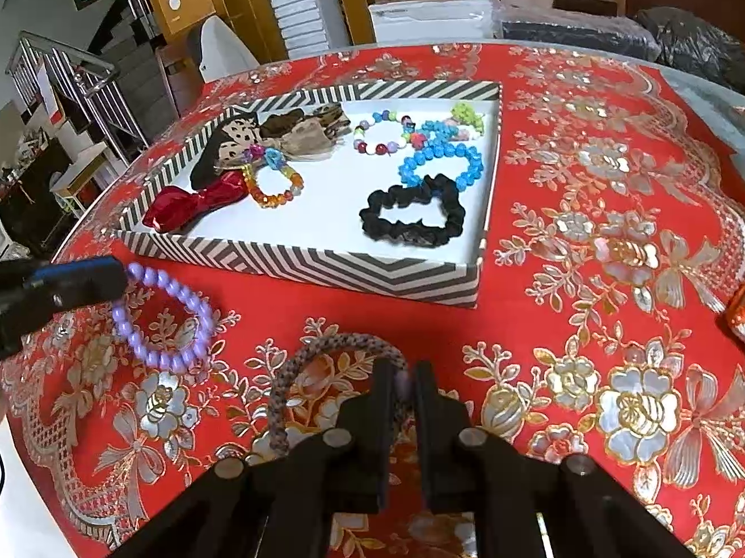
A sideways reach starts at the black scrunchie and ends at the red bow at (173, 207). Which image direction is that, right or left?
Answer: left
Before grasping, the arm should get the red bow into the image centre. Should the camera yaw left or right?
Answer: left
